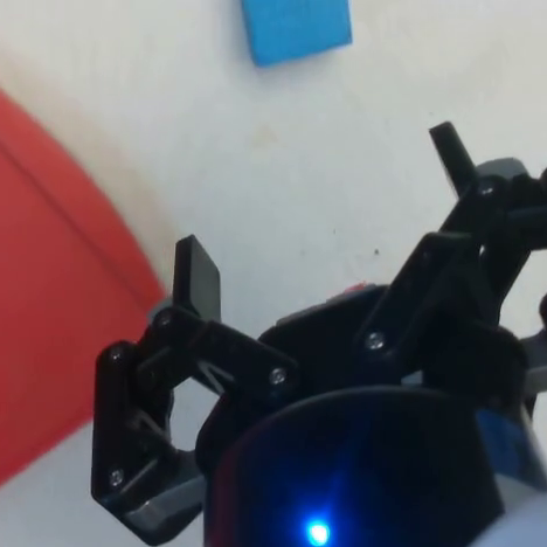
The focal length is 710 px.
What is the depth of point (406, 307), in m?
0.143
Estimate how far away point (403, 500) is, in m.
0.108
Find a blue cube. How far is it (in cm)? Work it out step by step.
Position in the image: (288, 29)
Opposite edges: (248, 33), (350, 19)
Size in pixels = √((350 − 248)² + (33 − 19)²) = 103 px
Physical size ≈ 5.0 cm
Depth = focal length × physical size ÷ size in pixels = 710 × 5.0 ÷ 103 = 34.5 cm
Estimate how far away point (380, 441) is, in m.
0.116
